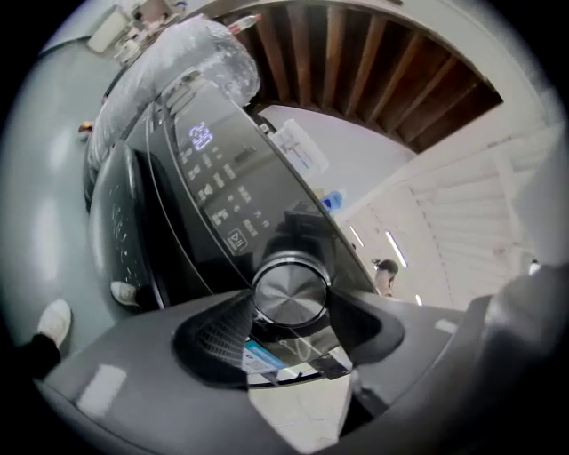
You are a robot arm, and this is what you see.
> How far are the lit display at (200, 135) and point (254, 340) from each other?
0.23 m
> What's the as-the-crow-flies distance from point (233, 163) to point (304, 334)?
0.18 m
> farther from camera: point (394, 144) or point (335, 271)?
point (394, 144)
> How far is it from point (389, 208) over to point (394, 144)?
1.82 m
> depth from camera for point (304, 334)
0.12 m
